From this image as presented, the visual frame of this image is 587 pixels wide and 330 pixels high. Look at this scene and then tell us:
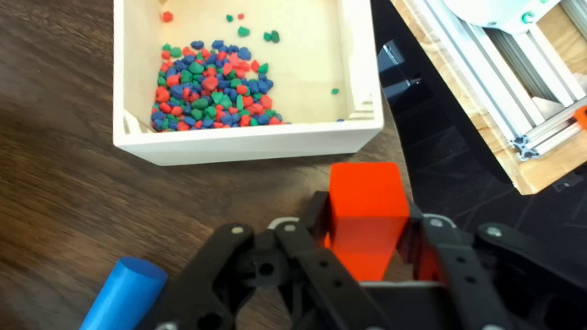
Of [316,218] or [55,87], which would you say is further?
[55,87]

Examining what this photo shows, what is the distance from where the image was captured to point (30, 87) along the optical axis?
0.229m

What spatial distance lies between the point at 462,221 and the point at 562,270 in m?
1.302

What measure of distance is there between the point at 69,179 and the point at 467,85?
52.9 centimetres

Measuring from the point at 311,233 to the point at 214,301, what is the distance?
0.055 metres

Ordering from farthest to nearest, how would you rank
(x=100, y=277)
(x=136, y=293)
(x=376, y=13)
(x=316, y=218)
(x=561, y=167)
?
1. (x=376, y=13)
2. (x=561, y=167)
3. (x=100, y=277)
4. (x=136, y=293)
5. (x=316, y=218)

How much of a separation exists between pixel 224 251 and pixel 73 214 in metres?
0.161

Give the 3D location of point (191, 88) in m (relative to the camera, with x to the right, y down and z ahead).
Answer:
(-0.068, -0.051, 0.218)

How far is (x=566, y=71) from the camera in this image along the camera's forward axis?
49.6 cm

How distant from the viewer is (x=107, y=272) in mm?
212

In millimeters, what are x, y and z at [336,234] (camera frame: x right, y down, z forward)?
(19, 31, 152)

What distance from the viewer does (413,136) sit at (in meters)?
1.313

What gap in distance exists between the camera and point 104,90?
0.230m

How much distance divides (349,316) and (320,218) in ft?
0.252

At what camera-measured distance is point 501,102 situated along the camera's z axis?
0.496 m

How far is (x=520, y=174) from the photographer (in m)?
0.500

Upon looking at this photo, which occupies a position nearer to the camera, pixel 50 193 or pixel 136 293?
pixel 136 293

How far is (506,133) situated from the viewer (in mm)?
500

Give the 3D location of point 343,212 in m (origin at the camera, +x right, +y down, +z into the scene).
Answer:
(0.020, 0.019, 0.143)

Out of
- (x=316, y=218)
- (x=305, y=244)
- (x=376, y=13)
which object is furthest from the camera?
(x=376, y=13)

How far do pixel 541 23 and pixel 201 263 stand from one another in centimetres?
64.6

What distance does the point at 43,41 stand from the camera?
0.767ft
